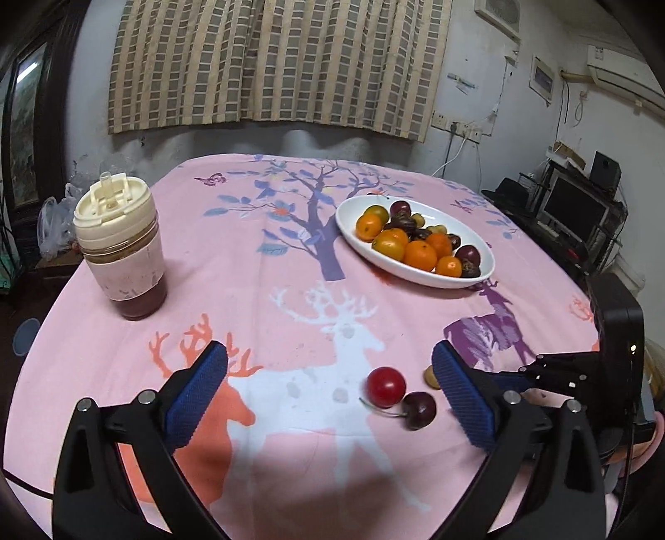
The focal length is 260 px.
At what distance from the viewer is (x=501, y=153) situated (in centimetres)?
111.6

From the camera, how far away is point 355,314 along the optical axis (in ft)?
0.822

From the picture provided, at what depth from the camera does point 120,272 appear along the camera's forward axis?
156 mm

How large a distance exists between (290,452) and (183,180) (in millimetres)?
512

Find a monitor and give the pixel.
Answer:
(576, 212)

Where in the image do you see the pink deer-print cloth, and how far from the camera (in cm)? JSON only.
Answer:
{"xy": [291, 270], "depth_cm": 28.9}

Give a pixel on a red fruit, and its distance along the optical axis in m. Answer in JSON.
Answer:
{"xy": [385, 386], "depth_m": 0.167}

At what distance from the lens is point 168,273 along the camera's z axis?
24.7 cm

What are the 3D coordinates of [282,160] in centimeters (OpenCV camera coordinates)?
(-12.1, -29.3, 61.4)

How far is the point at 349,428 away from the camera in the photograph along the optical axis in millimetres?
158

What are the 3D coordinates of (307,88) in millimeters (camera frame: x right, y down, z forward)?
(-85, -746, 832)

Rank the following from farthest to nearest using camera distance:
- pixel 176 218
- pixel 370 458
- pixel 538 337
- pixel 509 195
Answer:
1. pixel 509 195
2. pixel 176 218
3. pixel 538 337
4. pixel 370 458

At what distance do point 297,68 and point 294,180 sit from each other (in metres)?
0.596

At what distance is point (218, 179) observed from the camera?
466 millimetres

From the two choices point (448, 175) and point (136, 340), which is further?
point (448, 175)

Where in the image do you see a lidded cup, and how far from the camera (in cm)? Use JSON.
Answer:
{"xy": [121, 245], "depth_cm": 14.7}

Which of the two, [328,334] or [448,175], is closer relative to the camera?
[328,334]

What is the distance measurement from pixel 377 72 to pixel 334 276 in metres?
0.990

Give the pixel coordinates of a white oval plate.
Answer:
(347, 227)

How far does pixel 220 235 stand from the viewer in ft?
1.040

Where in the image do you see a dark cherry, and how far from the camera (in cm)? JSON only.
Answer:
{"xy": [419, 410], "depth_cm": 15.5}

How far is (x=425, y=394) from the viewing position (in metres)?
0.165

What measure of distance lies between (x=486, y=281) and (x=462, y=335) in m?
0.146
